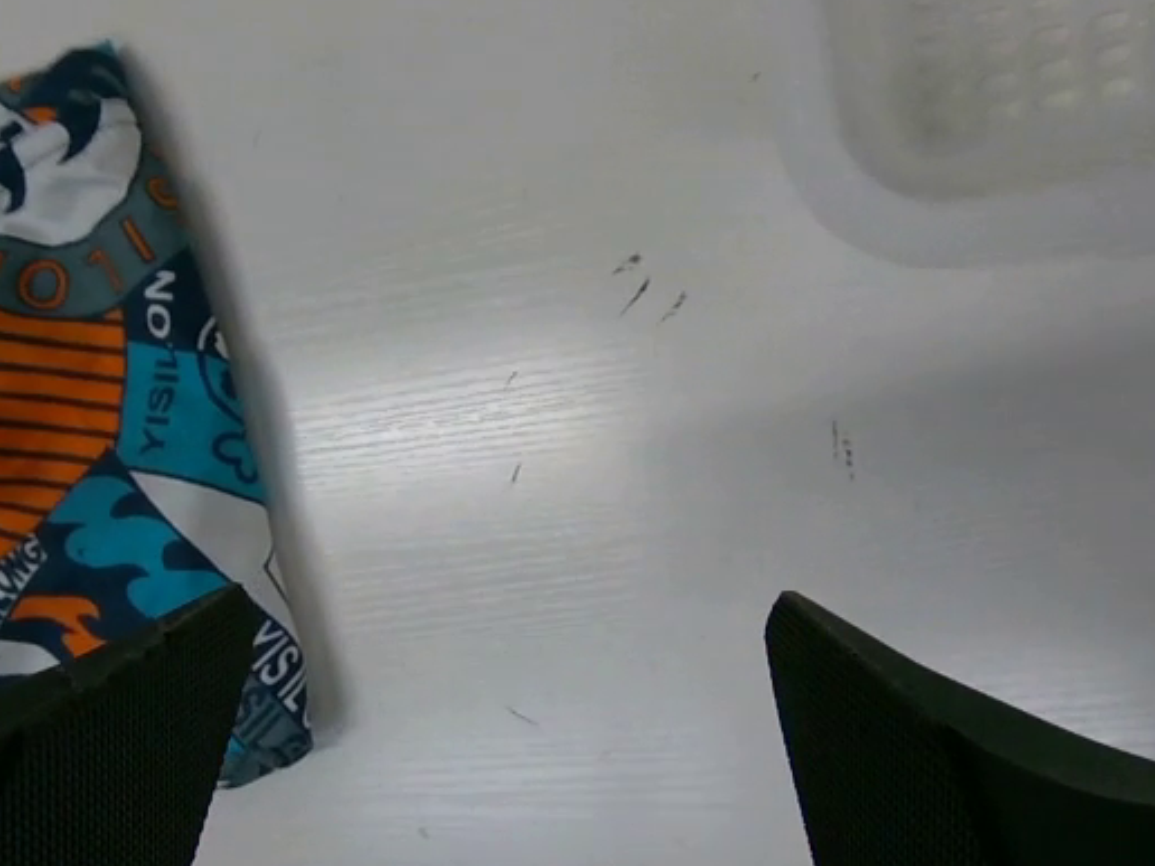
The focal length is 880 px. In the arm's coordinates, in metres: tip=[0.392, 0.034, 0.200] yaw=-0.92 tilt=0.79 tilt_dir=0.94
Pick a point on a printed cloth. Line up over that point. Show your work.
Printed cloth: at (32, 468)
Spot straight below the gripper: (661, 489)
Gap right in the image ≈ -0.234 m
Gap up in the image ≈ 0.008 m
Image right, in the arm's axes = (cos(yaw), sin(yaw)) = (cos(-0.92), sin(-0.92)) = (0.606, -0.796)
Image up, in the arm's axes = (-sin(yaw), cos(yaw)) = (0.796, 0.606)
Move = gap right · image right + gap up · image up = -0.234 · (0.606, -0.796) + 0.008 · (0.796, 0.606) = (-0.135, 0.191) m
New position = tip + move = (0.392, 0.034) + (-0.135, 0.191) = (0.257, 0.225) m
Distance to move = √((-0.135)² + 0.191²) = 0.234 m
Lined up already (within 0.02 m)? 0.234 ≥ 0.02, so no
